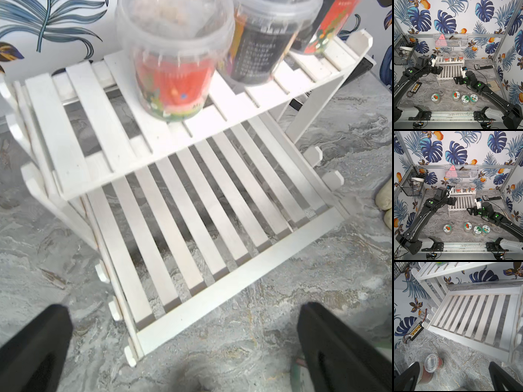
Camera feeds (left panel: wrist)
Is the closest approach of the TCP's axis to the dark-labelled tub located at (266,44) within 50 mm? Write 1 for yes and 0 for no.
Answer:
0
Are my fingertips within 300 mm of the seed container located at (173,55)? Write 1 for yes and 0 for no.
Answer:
1
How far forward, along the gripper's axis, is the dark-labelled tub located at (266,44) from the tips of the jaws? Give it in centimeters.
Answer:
12.7 cm
